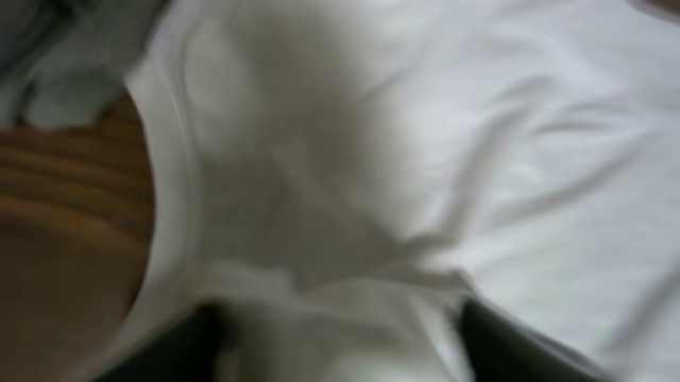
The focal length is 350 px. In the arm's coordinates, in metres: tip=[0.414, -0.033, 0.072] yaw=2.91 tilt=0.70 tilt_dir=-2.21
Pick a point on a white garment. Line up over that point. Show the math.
White garment: at (402, 141)
Going straight down, the gripper lands at: (289, 286)
Gap right in the image ≈ 0.062 m
Gap up in the image ≈ 0.080 m
Image right, in the arm's axes = (cos(yaw), sin(yaw)) = (cos(2.91), sin(2.91)) = (-0.973, 0.230)
Image up, in the arm's axes = (-sin(yaw), cos(yaw)) = (-0.230, -0.973)
Move = gap right × image right + gap up × image up = 0.062 × (-0.973, 0.230) + 0.080 × (-0.230, -0.973) = (-0.079, -0.064) m
Target = tip + move = (0.414, -0.033) + (-0.079, -0.064) = (0.335, -0.097) m
Distance to move = √((-0.079)² + (-0.064)²) = 0.102 m
Lined up to begin with (within 0.02 m)? 0.102 ≥ 0.02, so no
